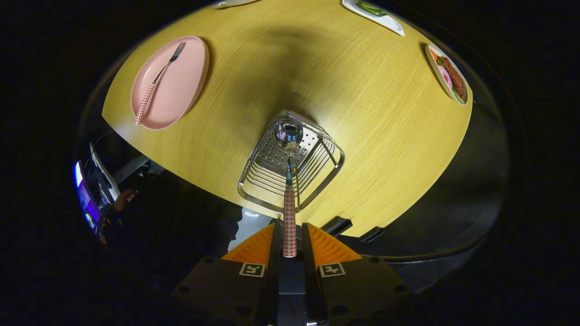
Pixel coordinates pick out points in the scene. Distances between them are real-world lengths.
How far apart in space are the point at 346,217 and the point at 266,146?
25.9 cm

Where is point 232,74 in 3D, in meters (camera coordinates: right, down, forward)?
(-0.087, -0.152, 0.155)

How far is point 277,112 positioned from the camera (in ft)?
0.627

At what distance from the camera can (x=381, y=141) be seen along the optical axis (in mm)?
215

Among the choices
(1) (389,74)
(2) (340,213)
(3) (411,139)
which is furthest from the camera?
(2) (340,213)

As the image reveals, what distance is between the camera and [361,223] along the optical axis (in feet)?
1.126

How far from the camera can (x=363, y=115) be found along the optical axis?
0.627 ft

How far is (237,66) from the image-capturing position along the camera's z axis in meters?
0.148

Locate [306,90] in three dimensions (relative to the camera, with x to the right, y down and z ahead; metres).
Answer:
(0.017, -0.121, 0.173)

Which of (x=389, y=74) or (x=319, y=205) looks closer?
(x=389, y=74)

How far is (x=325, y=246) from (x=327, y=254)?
0.45 inches

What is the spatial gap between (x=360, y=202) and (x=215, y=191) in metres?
0.309

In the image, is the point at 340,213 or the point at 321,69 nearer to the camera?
the point at 321,69

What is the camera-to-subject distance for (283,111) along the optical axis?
18.3cm

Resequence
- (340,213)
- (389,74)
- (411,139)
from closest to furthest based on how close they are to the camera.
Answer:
(389,74), (411,139), (340,213)

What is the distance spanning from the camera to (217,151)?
224mm

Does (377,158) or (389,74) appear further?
(377,158)

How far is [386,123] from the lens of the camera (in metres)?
0.197

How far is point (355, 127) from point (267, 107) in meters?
0.133

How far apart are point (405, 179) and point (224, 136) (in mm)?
373

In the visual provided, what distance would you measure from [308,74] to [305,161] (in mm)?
148

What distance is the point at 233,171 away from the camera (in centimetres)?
24.7

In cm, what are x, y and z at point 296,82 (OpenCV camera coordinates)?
(0.3, -13.2, 16.7)
